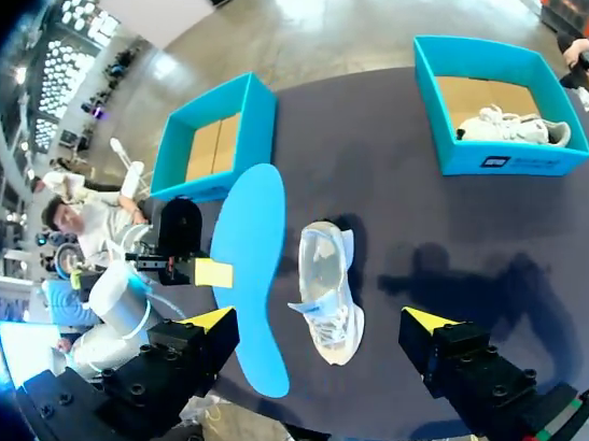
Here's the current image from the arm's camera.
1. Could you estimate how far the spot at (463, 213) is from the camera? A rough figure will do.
Estimated at 0.36 m.
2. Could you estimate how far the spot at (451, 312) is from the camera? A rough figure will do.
Estimated at 0.34 m.
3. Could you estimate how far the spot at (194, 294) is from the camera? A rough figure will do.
Estimated at 0.64 m.
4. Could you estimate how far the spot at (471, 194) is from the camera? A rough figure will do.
Estimated at 0.36 m.
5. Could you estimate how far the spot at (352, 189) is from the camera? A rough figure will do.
Estimated at 0.47 m.
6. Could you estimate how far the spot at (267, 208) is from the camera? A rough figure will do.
Estimated at 0.20 m.
